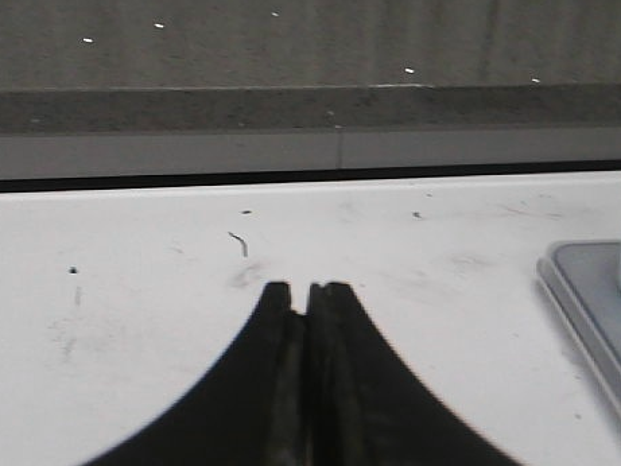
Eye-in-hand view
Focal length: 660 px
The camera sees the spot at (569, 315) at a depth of 43.7 centimetres.
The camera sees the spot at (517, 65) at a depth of 60.1 centimetres.
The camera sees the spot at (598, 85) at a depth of 57.7 centimetres.
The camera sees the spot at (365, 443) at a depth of 7.3 centimetres.
